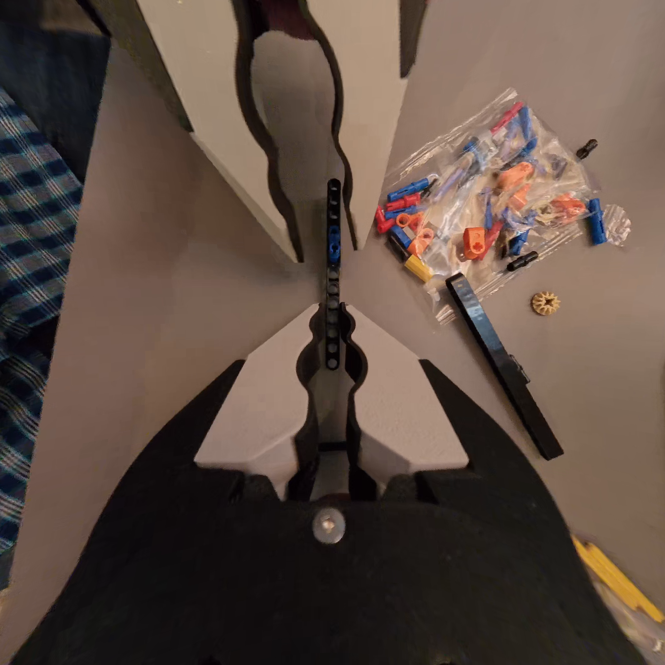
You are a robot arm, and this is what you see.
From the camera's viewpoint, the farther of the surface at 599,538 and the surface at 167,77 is the surface at 599,538.
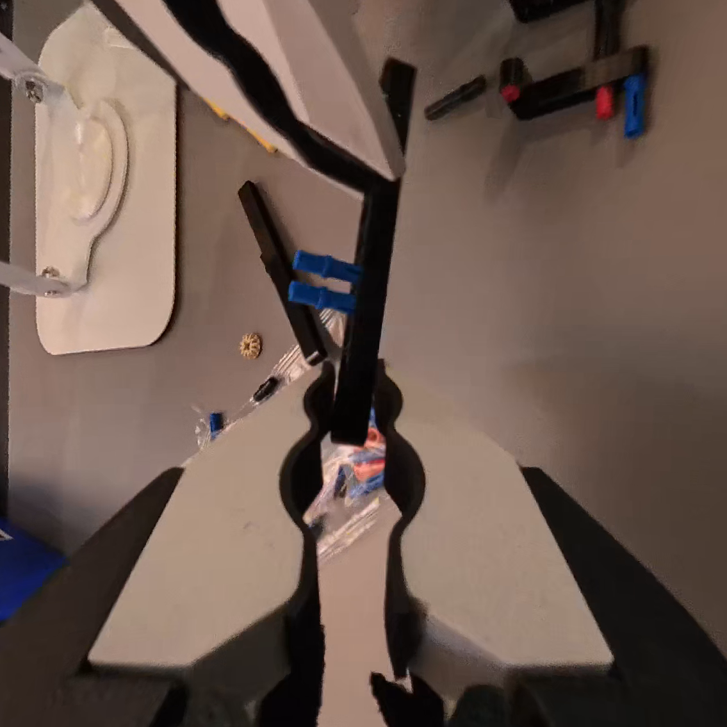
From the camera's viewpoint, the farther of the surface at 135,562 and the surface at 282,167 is the surface at 282,167.
